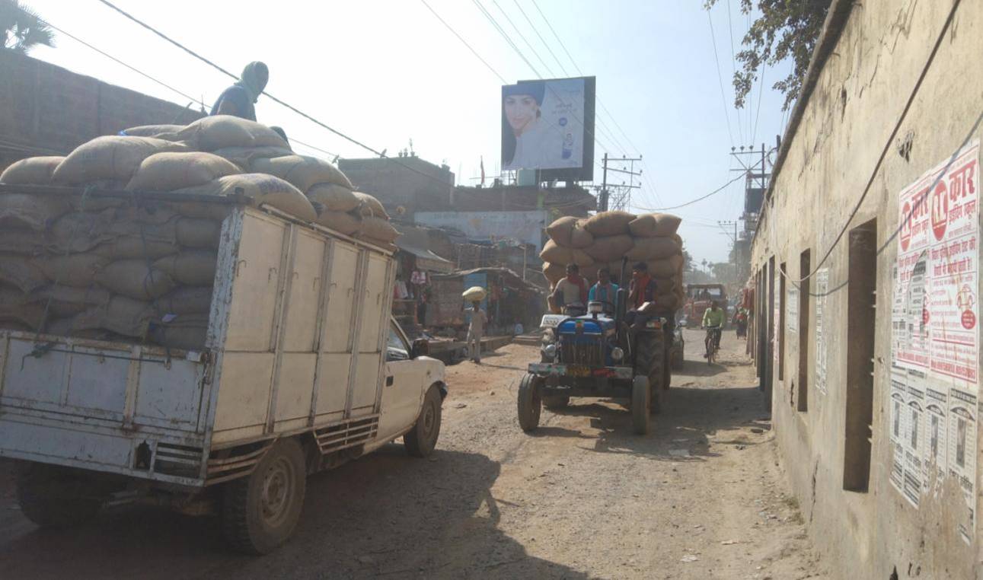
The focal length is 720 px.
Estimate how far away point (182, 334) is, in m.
4.754
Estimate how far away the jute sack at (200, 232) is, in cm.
478.1
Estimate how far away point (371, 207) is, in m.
7.250
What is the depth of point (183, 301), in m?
4.805
